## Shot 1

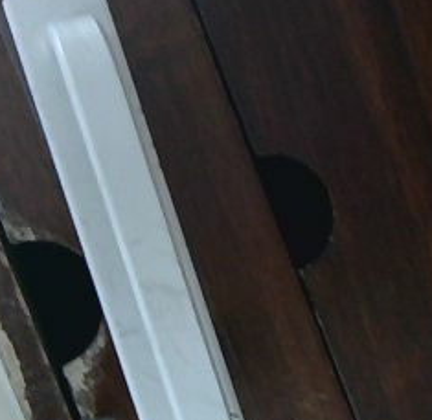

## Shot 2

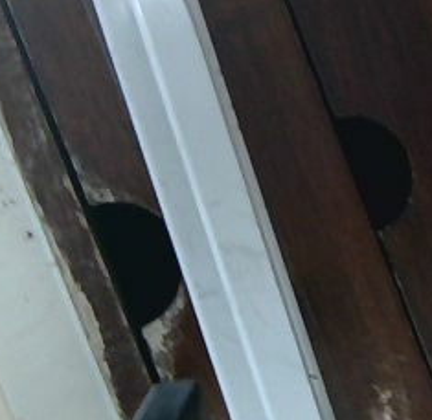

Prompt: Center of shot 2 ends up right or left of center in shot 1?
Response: left

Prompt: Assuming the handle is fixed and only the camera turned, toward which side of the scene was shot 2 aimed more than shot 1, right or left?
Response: left

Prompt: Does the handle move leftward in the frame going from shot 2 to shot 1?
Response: yes

